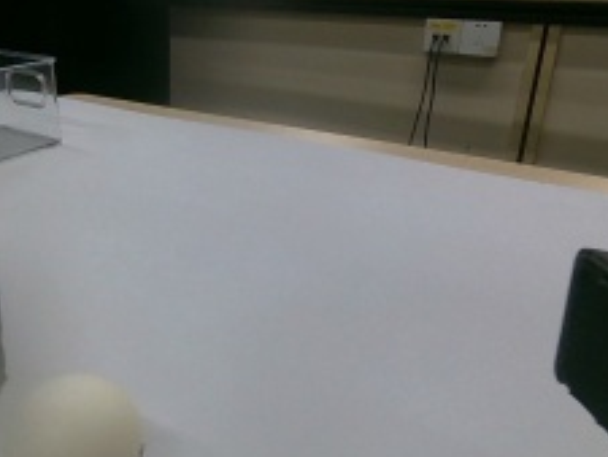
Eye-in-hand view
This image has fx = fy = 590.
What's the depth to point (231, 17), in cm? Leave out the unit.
174.5
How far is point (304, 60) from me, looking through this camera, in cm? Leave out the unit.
168.9
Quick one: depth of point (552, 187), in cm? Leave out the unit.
42.5
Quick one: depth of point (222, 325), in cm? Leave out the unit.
26.0
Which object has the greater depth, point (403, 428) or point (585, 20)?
point (585, 20)
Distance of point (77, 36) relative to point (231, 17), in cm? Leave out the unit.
65.5
